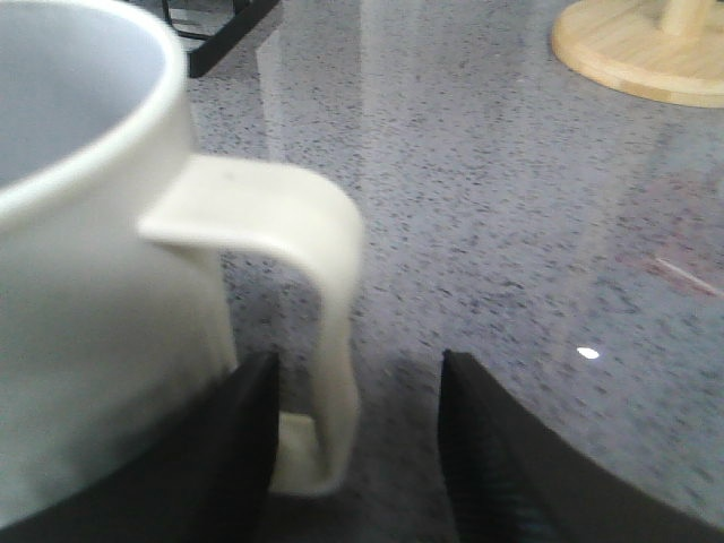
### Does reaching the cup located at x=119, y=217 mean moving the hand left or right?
left

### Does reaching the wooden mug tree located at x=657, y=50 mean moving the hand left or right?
right

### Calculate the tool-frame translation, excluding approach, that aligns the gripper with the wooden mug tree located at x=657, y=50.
right by 5.9 inches; up by 2.7 inches

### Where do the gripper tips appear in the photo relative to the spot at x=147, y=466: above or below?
above

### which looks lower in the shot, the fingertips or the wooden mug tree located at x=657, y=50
the fingertips

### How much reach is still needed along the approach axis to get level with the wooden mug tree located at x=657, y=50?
8.4 inches

